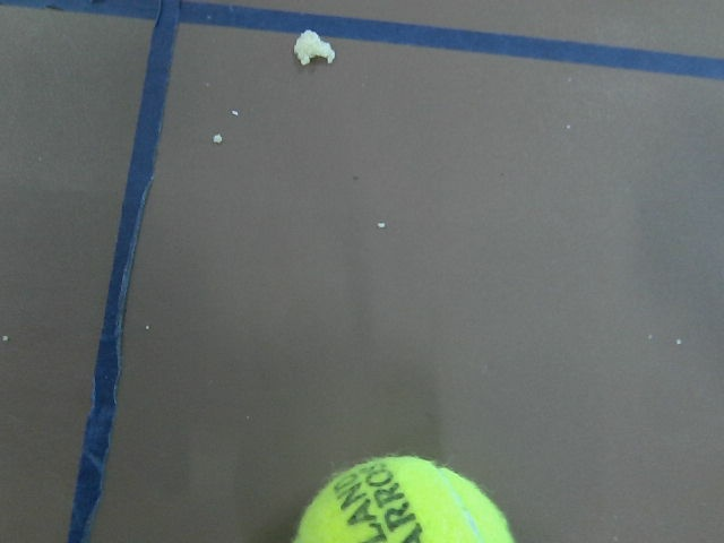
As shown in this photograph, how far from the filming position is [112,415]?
0.19 m

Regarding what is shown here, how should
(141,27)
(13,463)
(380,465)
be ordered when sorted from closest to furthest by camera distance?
(380,465) < (13,463) < (141,27)

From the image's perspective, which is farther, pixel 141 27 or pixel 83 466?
pixel 141 27

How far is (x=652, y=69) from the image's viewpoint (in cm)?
22.4

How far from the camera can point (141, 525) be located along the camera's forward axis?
188mm

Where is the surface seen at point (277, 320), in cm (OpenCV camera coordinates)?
(-3.2, 1.8, 20.2)

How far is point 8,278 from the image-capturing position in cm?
20.0

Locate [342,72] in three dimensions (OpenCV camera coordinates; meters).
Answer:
(-0.008, -0.084, 0.218)

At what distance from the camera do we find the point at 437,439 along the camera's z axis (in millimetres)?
197

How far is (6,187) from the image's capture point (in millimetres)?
205

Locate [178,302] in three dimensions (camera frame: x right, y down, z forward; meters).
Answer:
(-0.070, 0.011, 0.201)

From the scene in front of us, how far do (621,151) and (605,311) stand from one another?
0.222 ft

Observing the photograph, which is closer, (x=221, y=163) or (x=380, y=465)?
(x=380, y=465)

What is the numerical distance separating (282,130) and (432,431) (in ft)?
0.43

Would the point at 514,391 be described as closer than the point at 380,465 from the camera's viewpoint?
No

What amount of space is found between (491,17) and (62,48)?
179mm

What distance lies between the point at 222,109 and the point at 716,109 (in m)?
0.21

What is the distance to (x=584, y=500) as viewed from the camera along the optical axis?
0.20m

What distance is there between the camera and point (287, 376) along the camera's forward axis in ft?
0.65

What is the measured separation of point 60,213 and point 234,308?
78mm

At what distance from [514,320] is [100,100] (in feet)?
0.61

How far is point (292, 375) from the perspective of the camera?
0.20 metres

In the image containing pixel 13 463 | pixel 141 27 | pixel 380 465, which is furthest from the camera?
pixel 141 27
